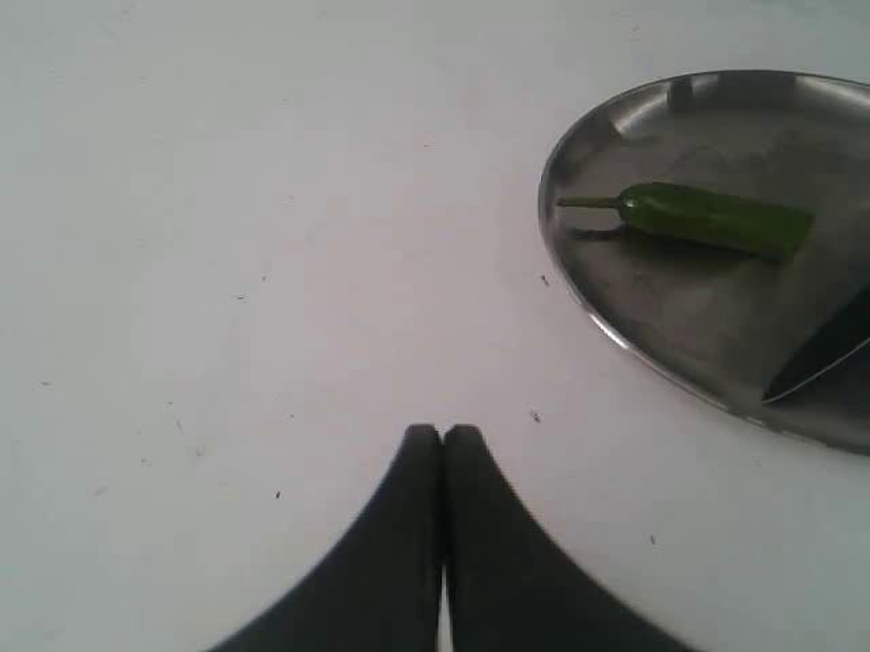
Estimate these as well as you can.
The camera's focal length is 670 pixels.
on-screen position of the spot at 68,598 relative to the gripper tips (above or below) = Below.
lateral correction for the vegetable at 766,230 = Right 5.9 inches.
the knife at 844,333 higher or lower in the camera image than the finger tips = Higher.
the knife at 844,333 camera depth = 11.0 inches.
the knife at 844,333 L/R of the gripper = Right.
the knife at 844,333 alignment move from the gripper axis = Right 6.7 inches and down 1.6 inches.
